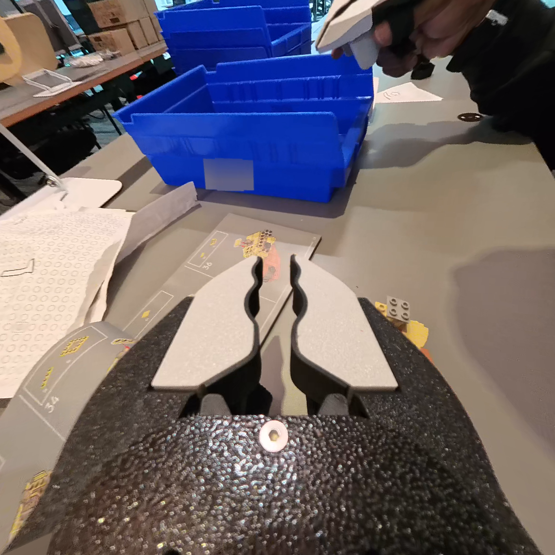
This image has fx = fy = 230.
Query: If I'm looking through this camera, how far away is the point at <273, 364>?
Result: Around 7.2 inches.
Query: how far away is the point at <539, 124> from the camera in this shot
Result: Around 11.9 inches.
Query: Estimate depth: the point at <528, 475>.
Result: Around 5.0 inches.
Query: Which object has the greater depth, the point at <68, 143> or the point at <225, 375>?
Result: The point at <68, 143>.
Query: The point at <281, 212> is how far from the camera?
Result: Around 11.6 inches.
